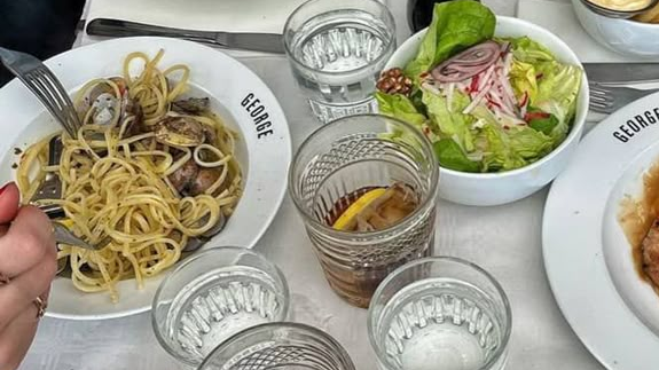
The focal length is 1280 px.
The straight-line distance between the small white bowl seen at (519, 176) and the white paper napkin seen at (229, 4) is 31.8 cm.
For the white paper napkin seen at (229, 4) versus pixel (29, 282), the deeper object is the white paper napkin seen at (229, 4).
The Euclidean distance from pixel (29, 282) to pixel (243, 305) measures 13.8 cm.
The camera is separated from the small white bowl seen at (519, 176) by 84.7 cm.
The range from the camera to pixel (517, 365) is 82.7 cm.
Looking through the camera, pixel (243, 305) is about 84.9 cm away.
The distance from the camera to pixel (232, 313) is 84.9 cm.
Measured point to point, pixel (517, 365) and pixel (232, 313) are 19.2 cm apart.
